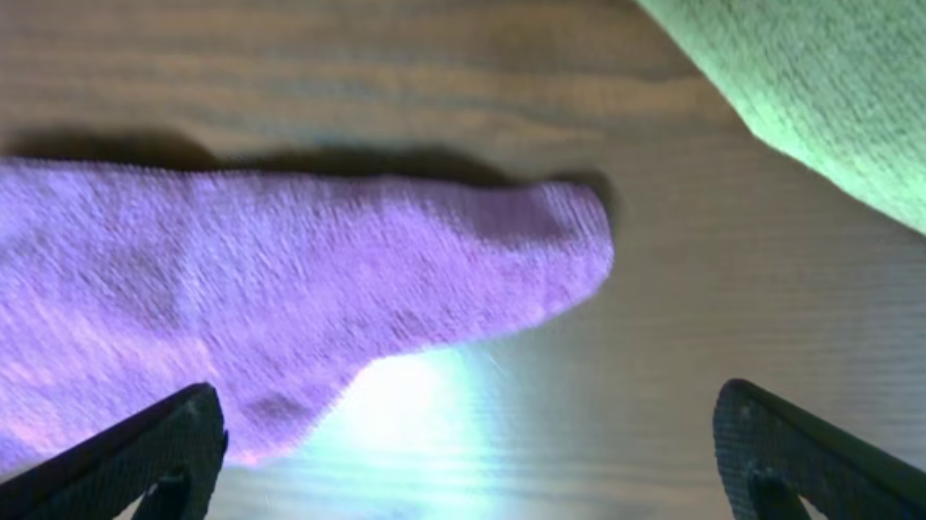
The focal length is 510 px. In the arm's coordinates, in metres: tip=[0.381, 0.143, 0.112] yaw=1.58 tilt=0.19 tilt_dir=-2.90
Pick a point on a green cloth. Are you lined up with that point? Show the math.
Green cloth: pixel (823, 35)
Where the gripper would land: (474, 255)
Error right in the picture ≈ 0.111 m
Error up in the picture ≈ 0.080 m
Picture right, in the arm's axes = (cos(yaw), sin(yaw)) = (cos(1.58), sin(1.58)) = (-0.009, 1.000)
Picture up, in the arm's axes = (-sin(yaw), cos(yaw)) = (-1.000, -0.009)
Move = error right * picture right + error up * picture up = 0.111 * (-0.009, 1.000) + 0.080 * (-1.000, -0.009) = (-0.081, 0.110) m
Goal = tip + move = (0.381, 0.143) + (-0.081, 0.110) = (0.300, 0.253) m
Length of the move = sqrt((-0.081)^2 + 0.110^2) = 0.137 m
Lined up (within 0.02 m)? 0.137 >= 0.02, so no
